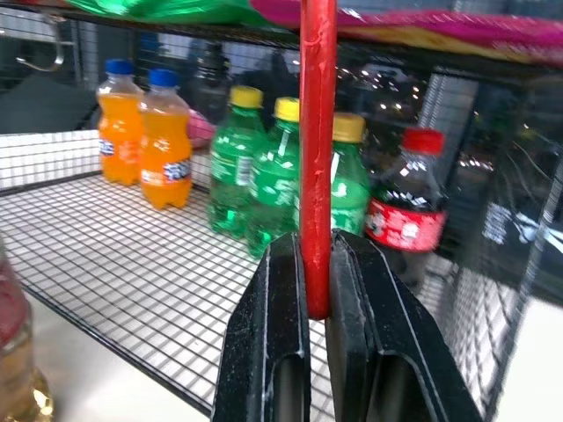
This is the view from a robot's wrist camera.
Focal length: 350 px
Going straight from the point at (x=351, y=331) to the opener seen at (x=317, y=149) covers 4.0 cm.
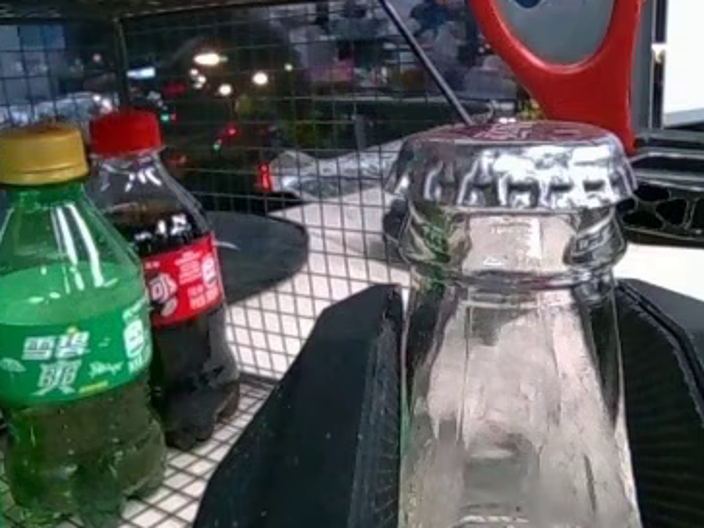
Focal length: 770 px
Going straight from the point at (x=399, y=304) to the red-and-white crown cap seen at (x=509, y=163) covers 3.0 cm.
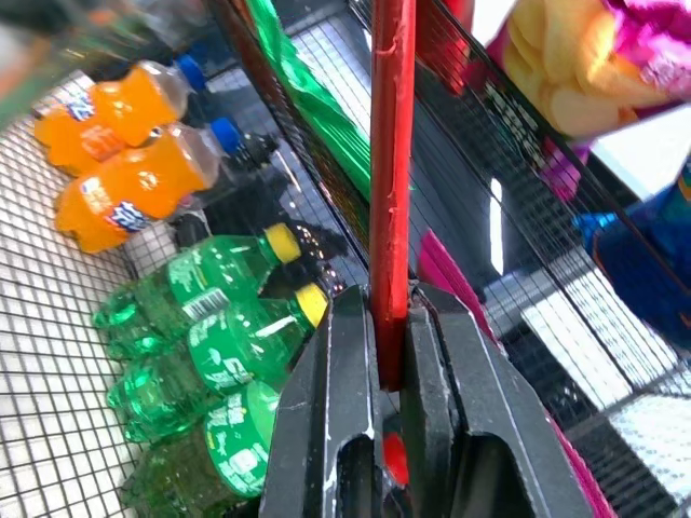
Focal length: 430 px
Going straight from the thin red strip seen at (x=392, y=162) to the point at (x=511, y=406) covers 4.4 cm.
